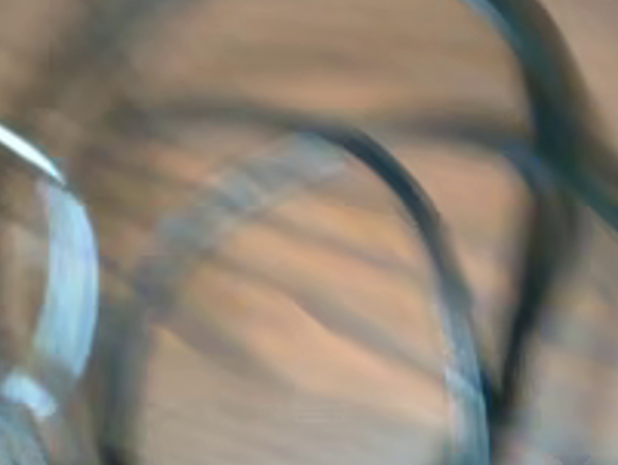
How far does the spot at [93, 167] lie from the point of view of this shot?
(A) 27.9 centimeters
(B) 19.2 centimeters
A
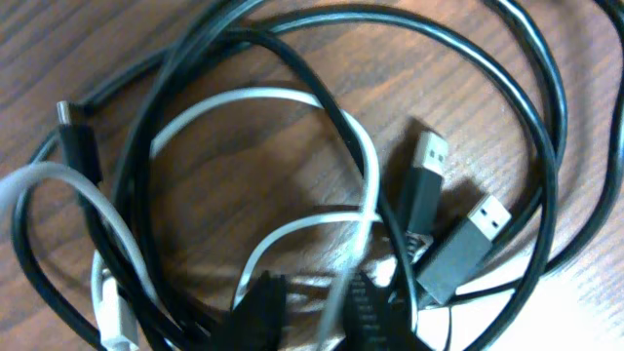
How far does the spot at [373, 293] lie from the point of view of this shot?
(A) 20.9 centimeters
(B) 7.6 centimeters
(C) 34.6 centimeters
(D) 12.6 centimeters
B
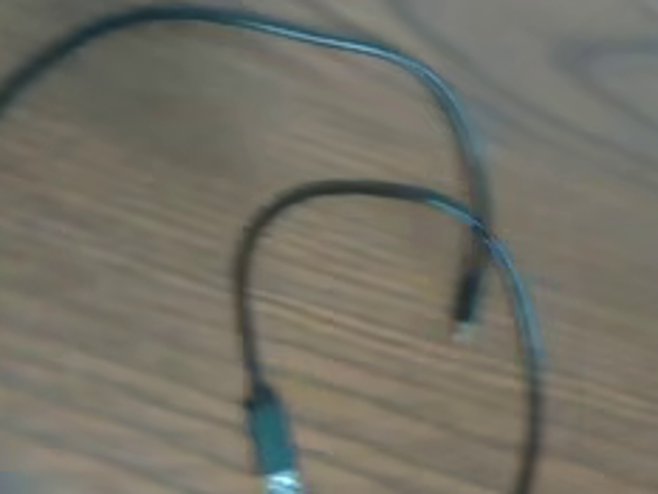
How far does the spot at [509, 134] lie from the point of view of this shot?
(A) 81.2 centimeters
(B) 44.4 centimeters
B
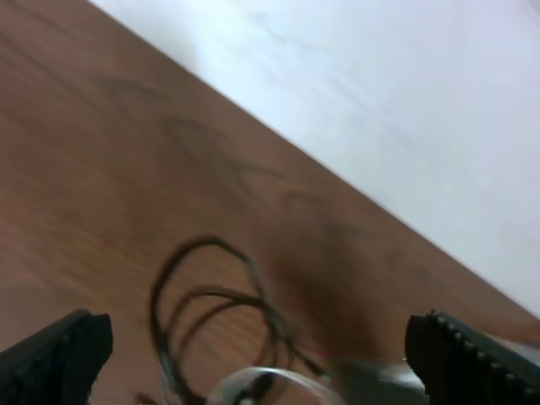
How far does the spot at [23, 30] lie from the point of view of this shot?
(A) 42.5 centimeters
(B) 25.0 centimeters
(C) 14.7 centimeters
A
